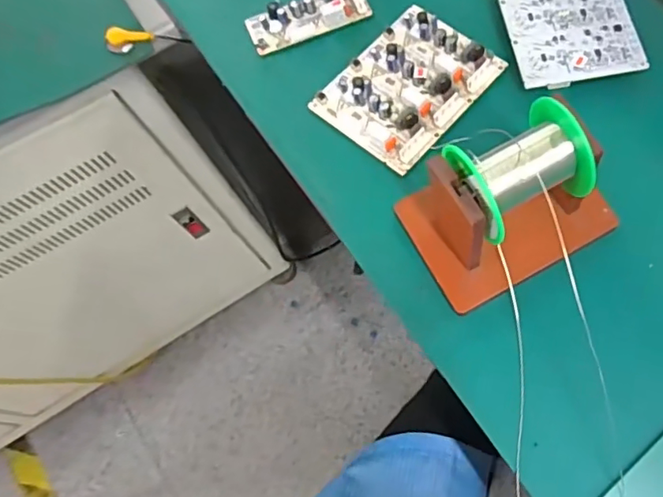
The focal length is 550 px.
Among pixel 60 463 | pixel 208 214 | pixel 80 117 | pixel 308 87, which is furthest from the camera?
pixel 60 463

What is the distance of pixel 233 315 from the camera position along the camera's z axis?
123.4 centimetres

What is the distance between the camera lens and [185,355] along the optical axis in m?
1.221

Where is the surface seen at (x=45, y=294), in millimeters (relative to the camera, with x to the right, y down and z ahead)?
(-373, 66, 846)

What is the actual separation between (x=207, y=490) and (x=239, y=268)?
428 millimetres

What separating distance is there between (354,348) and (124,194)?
551 millimetres

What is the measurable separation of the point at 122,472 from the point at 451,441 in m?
0.798

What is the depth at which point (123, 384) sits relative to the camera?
1.196 metres

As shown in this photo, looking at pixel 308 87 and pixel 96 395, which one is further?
pixel 96 395

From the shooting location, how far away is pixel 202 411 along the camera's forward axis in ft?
3.787

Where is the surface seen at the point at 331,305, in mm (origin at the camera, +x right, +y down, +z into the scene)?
(9, 123, 1184)

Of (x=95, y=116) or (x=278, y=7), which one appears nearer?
(x=278, y=7)

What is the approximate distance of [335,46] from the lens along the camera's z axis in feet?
1.628

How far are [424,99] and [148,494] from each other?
972mm

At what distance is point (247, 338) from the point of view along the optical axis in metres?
1.204

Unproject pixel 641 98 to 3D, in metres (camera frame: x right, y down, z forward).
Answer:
(0.249, -0.122, 0.403)

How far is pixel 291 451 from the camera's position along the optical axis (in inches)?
42.78

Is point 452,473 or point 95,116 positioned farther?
point 95,116

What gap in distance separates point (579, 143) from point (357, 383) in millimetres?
876

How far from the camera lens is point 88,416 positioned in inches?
46.38

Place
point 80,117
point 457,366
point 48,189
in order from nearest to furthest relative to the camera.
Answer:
point 457,366 < point 80,117 < point 48,189

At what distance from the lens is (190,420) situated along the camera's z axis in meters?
1.153

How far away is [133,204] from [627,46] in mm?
632
